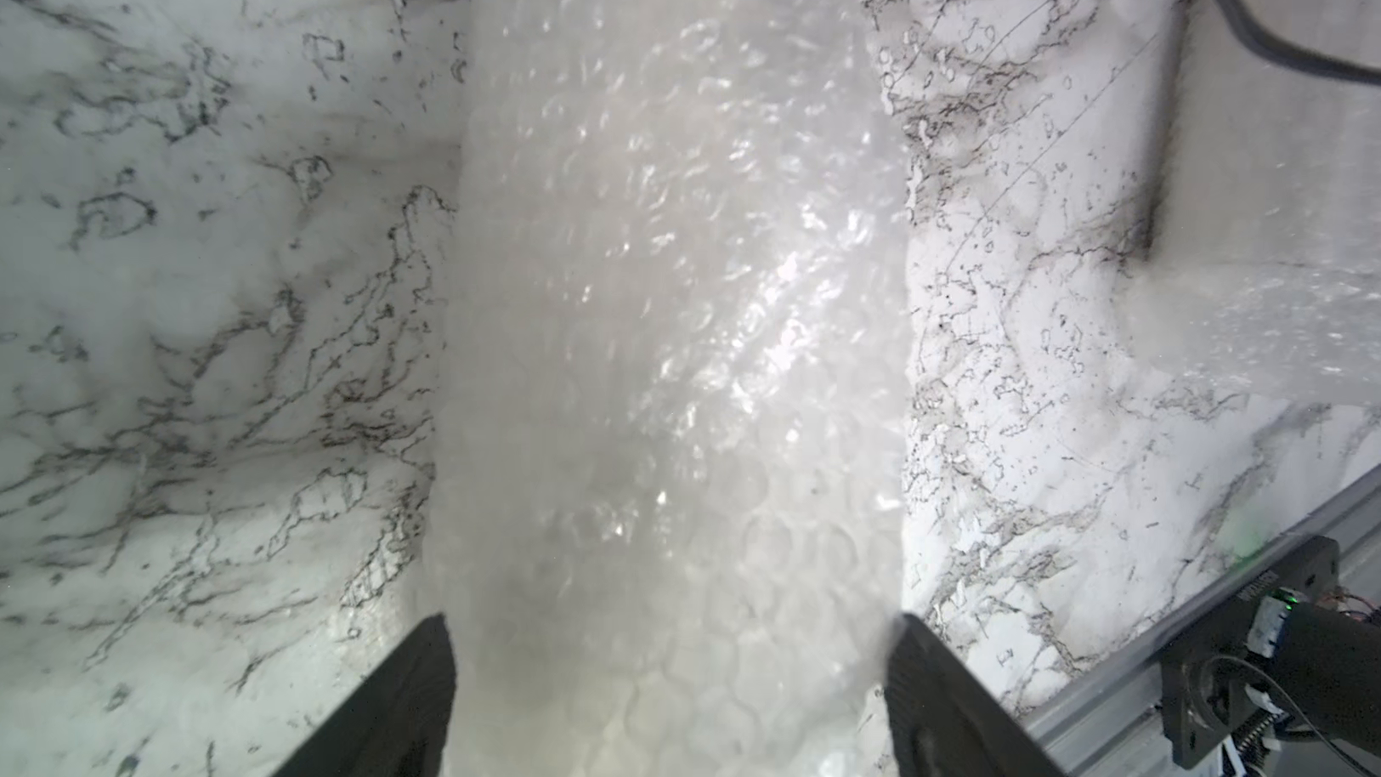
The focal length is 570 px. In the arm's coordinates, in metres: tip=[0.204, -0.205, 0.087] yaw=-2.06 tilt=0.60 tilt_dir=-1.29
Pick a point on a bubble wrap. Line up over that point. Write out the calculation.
Bubble wrap: pixel (1293, 288)
Where the gripper would land: (536, 490)
Gap right in the picture ≈ 0.294 m
Gap up in the picture ≈ 0.051 m
Picture right, in the arm's axes = (cos(yaw), sin(yaw)) = (cos(-2.06), sin(-2.06)) = (-0.470, -0.883)
Picture up, in the arm's axes = (-sin(yaw), cos(yaw)) = (0.883, -0.470)
Move = gap right × picture right + gap up × picture up = 0.294 × (-0.470, -0.883) + 0.051 × (0.883, -0.470) = (-0.093, -0.284) m
Goal = tip + move = (0.204, -0.205) + (-0.093, -0.284) = (0.111, -0.489) m
Distance to move = √((-0.093)² + (-0.284)²) = 0.299 m
Lined up already (within 0.02 m)? 0.299 ≥ 0.02, so no
